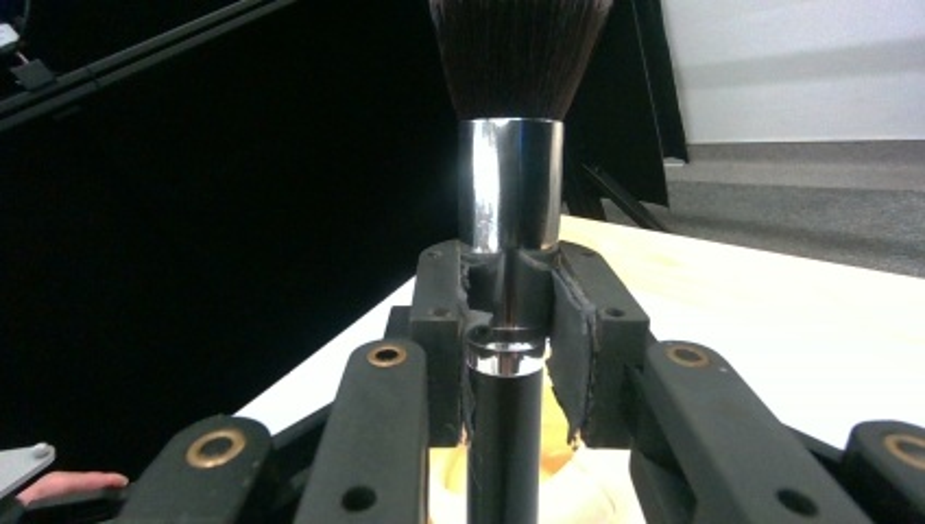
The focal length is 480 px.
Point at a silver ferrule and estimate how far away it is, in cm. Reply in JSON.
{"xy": [509, 147], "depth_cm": 9.0}
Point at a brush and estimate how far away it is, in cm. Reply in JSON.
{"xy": [515, 42], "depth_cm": 8.3}
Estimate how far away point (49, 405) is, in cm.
93.7
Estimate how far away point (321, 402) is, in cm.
42.2
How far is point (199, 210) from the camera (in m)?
1.010
